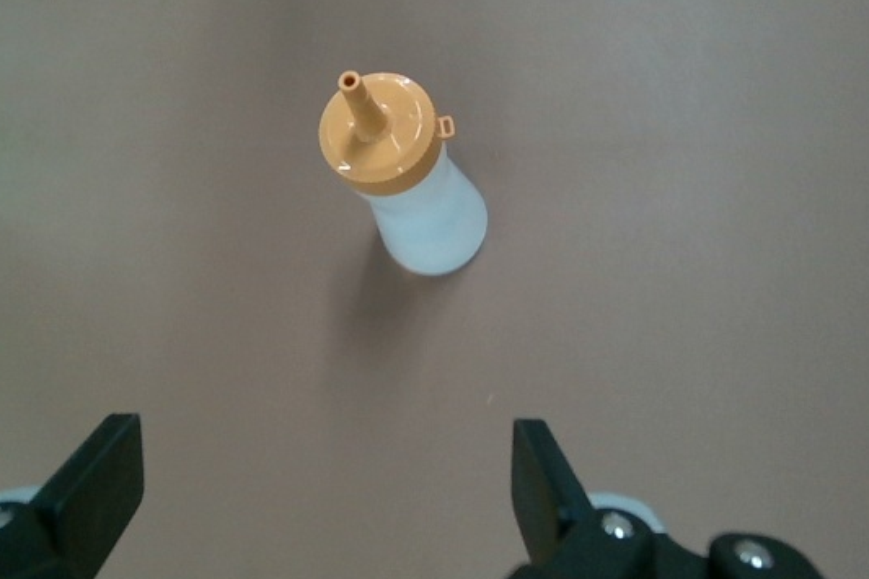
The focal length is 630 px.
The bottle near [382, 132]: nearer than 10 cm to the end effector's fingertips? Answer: no
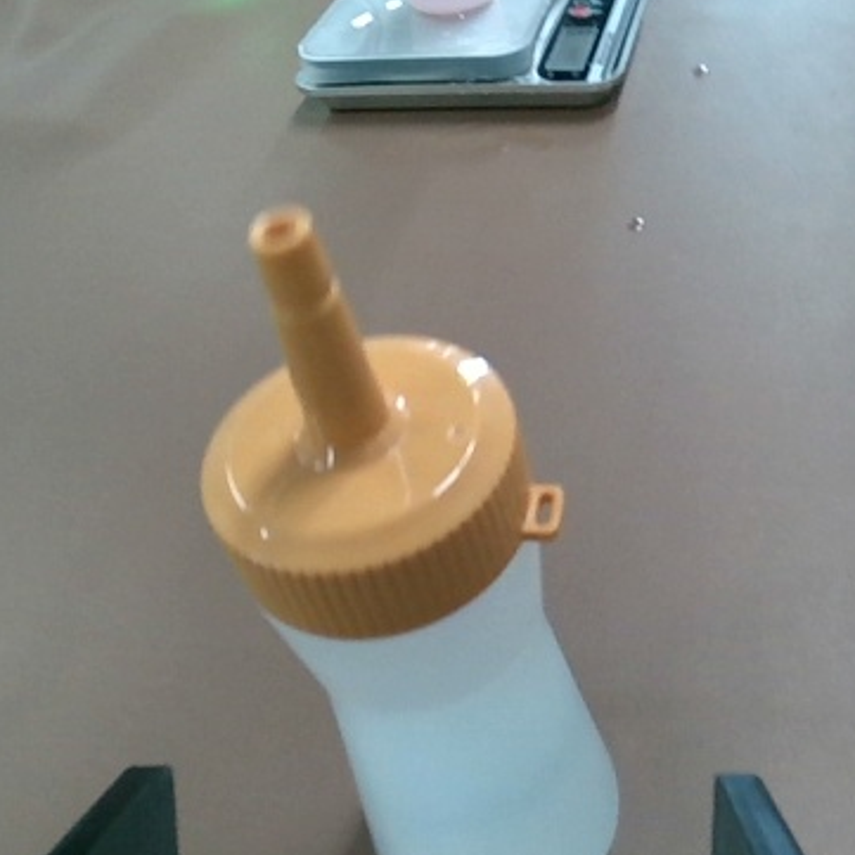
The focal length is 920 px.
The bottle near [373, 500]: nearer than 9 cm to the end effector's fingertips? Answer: yes
